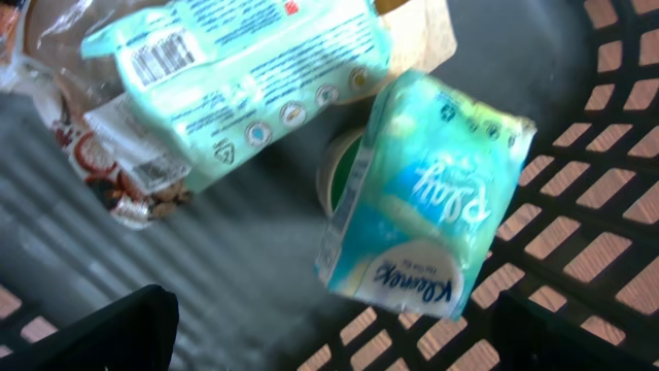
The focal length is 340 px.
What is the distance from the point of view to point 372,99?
0.692ft

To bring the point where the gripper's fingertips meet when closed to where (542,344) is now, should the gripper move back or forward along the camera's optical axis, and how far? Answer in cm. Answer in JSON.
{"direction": "back", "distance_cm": 2.1}

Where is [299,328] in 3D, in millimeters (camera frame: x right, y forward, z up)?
(-21, 225, -96)

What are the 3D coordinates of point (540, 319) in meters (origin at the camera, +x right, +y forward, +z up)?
(0.047, 0.075, -0.030)

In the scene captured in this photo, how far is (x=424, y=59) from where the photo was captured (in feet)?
0.661

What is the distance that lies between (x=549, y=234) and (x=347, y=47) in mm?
136

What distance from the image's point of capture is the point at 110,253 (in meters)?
0.201

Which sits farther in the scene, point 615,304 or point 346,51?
point 346,51

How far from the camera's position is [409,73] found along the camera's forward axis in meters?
0.106

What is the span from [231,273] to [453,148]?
16.6cm

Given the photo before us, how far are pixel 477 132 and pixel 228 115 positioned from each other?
4.08 inches

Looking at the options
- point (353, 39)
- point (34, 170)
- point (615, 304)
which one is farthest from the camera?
point (34, 170)

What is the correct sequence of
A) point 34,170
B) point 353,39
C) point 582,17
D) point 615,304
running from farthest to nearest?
point 582,17 > point 34,170 > point 353,39 > point 615,304

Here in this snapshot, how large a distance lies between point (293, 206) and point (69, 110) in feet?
0.410

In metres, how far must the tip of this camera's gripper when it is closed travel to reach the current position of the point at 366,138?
0.056

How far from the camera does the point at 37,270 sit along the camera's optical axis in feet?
0.631

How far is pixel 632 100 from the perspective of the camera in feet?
0.618

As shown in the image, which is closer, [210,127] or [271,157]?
[210,127]

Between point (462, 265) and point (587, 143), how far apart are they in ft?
0.474

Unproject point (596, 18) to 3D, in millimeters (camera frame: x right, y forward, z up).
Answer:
(162, 202, 102)

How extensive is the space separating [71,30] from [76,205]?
10.6cm

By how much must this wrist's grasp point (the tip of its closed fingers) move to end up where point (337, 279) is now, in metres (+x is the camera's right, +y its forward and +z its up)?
(0.003, 0.014, 0.003)

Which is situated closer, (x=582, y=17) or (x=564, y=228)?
(x=564, y=228)

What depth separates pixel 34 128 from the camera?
0.183 metres

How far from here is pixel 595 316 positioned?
0.125 meters

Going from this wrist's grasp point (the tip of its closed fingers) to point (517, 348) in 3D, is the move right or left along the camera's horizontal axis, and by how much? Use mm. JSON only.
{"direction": "right", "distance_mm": 48}

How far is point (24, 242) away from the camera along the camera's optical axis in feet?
0.628
